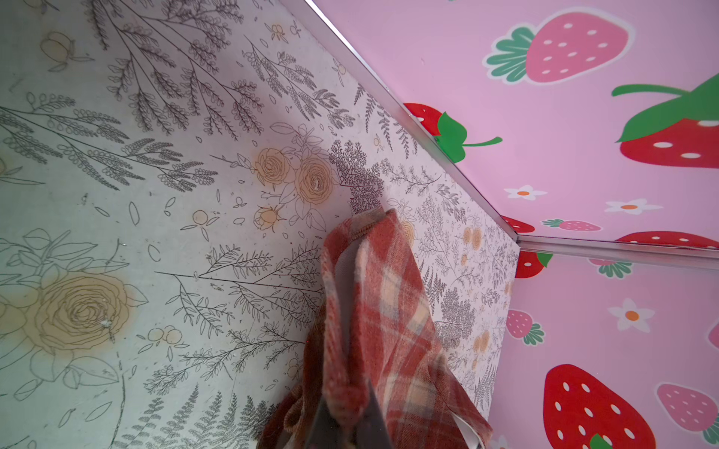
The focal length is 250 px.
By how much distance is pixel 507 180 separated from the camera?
0.418m

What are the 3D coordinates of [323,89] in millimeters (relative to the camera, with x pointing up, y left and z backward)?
(122, 24, -225)

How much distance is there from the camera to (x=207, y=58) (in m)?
0.166

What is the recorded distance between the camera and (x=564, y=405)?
1.765ft

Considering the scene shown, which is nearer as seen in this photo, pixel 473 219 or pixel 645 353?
pixel 473 219

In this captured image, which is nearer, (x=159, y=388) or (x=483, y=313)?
(x=159, y=388)

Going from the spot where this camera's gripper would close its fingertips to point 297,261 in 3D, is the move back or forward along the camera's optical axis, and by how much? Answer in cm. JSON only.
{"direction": "forward", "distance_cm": 13.0}

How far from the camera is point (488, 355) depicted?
551 mm

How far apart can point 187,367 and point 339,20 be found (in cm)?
29.5

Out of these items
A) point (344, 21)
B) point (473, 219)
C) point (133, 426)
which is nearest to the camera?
point (133, 426)

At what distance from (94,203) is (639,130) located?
1.516 ft

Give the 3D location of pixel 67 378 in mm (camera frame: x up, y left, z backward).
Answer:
(-73, 155, -138)

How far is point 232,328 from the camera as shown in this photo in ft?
0.631

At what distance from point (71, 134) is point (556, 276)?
0.807 meters

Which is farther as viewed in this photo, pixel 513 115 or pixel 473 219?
pixel 473 219

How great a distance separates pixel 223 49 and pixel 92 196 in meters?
0.118

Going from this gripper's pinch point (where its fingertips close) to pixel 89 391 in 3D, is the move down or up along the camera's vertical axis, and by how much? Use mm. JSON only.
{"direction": "down", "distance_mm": 33}

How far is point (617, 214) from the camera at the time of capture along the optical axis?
42.2cm

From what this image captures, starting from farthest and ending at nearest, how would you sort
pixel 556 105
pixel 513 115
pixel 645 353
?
1. pixel 645 353
2. pixel 513 115
3. pixel 556 105

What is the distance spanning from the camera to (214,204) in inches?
6.96

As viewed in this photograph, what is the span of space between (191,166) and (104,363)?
121 mm

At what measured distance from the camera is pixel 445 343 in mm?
415

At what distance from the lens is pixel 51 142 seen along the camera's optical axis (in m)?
0.127

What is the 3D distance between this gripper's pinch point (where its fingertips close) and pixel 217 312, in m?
0.132

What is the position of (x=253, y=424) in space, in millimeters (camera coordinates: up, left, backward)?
(-148, 80, -210)

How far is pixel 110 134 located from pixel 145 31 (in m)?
0.060

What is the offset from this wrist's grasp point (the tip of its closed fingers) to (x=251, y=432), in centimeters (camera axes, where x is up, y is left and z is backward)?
(-10.3, 8.1, -11.6)
